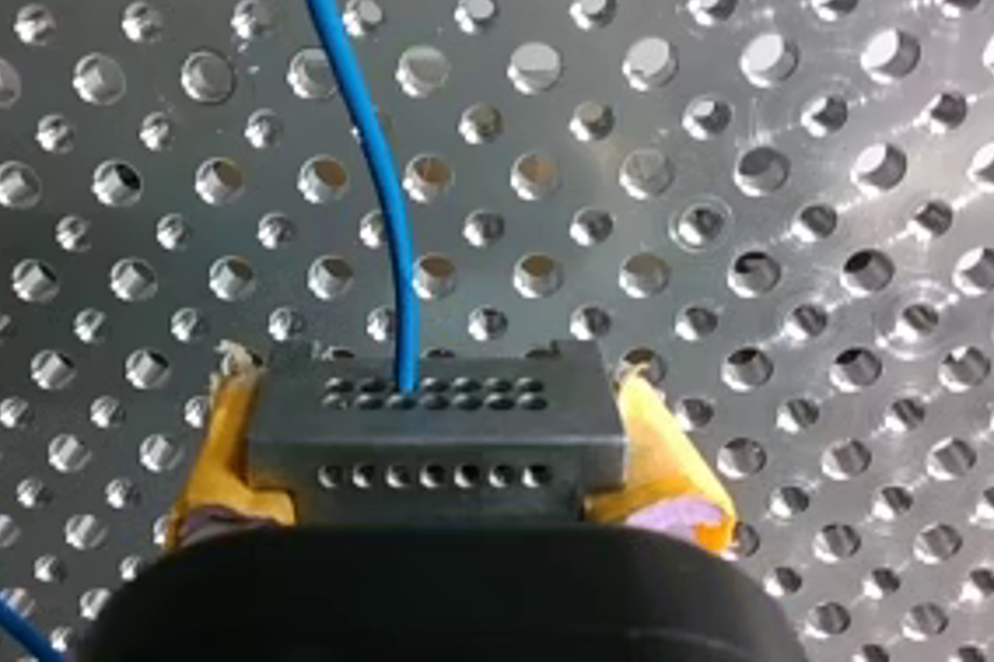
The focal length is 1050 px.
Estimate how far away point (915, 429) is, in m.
0.208
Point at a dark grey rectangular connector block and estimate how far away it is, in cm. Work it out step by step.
Location: (481, 450)
Endpoints: (250, 434), (621, 434)
Size in pixels = 621 - 250 = 371 px
Actual size ≈ 4.0 cm
Distance = focal length · actual size / size in pixels = 1050 · 4.0 / 371 = 11.3 cm
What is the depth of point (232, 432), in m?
0.124
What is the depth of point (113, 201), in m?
0.205
